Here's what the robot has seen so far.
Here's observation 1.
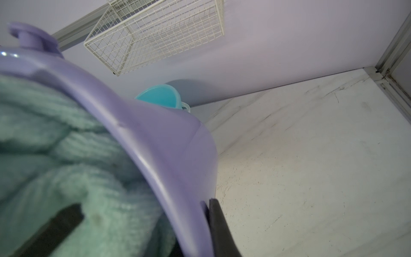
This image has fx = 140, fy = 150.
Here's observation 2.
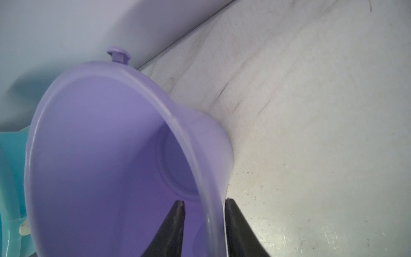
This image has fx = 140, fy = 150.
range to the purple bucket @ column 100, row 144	17.3 centimetres
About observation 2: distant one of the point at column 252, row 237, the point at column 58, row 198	the point at column 58, row 198
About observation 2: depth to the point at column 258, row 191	23.3 centimetres
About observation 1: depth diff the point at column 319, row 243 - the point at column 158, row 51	-13.2 centimetres
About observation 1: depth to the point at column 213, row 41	43.8 centimetres
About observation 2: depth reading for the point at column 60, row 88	11.4 centimetres
